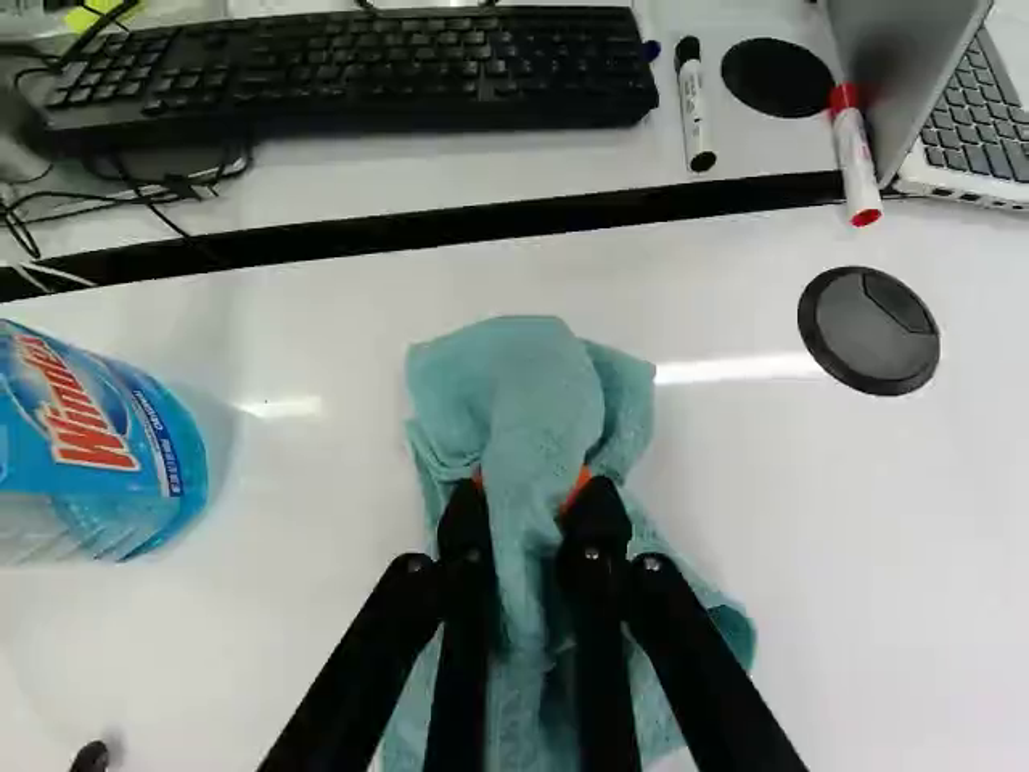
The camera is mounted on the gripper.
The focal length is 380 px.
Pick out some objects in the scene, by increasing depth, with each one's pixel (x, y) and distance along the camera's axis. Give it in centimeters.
- black cable grommet: [865, 328], 23.8 cm
- black marker: [700, 156], 25.8 cm
- black keyboard: [430, 69], 25.9 cm
- red marker: [851, 143], 26.0 cm
- black cable: [230, 150], 26.7 cm

